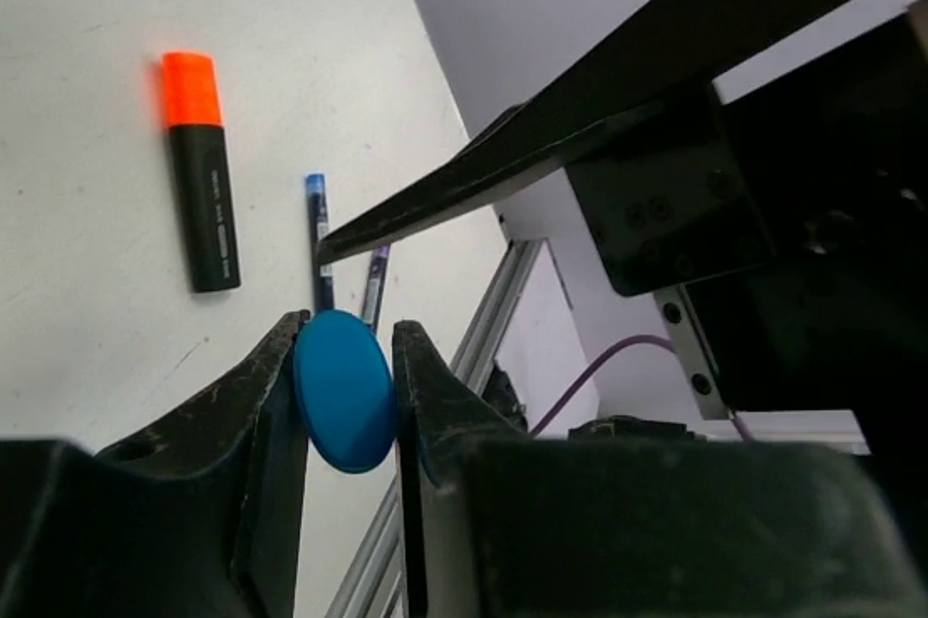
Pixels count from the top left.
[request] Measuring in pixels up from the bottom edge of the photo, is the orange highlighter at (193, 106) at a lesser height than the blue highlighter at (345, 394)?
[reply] no
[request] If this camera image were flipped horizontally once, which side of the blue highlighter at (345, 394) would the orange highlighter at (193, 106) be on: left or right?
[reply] right
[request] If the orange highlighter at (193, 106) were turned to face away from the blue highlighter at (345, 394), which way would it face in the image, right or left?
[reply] left
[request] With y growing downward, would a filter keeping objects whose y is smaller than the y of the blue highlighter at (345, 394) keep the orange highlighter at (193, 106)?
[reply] yes
